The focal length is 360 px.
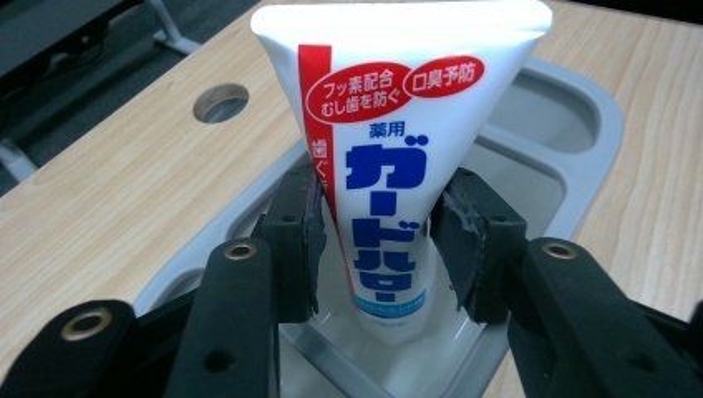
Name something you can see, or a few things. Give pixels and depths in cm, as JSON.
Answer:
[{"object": "white holder", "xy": [579, 106], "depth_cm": 11.6}, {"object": "white toothpaste tube", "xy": [398, 150], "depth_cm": 8.3}]

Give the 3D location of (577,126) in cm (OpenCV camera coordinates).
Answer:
(7.4, -2.4, 11.8)

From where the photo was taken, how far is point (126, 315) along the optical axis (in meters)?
0.059

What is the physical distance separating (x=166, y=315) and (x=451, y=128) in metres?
0.069

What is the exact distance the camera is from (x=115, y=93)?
4.605ft

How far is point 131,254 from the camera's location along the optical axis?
0.235m

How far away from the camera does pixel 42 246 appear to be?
0.816 feet

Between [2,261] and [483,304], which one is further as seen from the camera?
[2,261]

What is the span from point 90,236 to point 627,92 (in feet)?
1.287

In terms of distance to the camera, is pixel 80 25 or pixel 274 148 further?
pixel 80 25

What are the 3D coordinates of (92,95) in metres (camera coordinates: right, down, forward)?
(-1.032, -0.414, 1.418)

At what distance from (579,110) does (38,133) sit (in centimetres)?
174.5

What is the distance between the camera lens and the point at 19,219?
10.43 inches

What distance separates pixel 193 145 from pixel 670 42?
0.381m

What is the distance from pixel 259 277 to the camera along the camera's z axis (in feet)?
0.214

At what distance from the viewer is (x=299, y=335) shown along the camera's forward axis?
0.326 ft

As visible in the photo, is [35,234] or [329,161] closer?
[329,161]

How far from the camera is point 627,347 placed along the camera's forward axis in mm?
51
